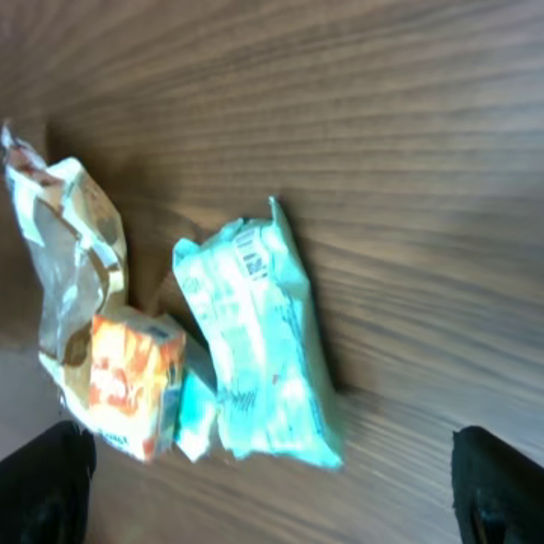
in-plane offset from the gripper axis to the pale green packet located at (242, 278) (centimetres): left by 2.0, down by 3.1
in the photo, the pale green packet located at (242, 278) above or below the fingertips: above
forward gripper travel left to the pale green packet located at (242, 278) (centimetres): 14.2
